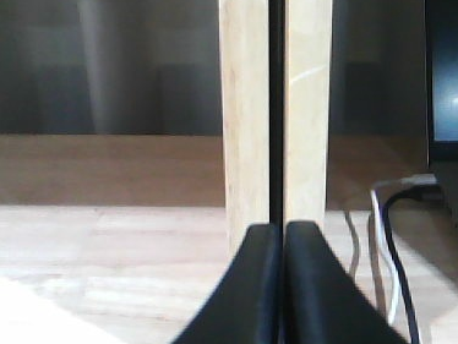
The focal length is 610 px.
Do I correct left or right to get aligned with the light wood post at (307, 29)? Right
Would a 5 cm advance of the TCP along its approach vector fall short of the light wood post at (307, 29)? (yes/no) Yes
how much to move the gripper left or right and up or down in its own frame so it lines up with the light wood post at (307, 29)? Right 1.1 cm, up 2.8 cm
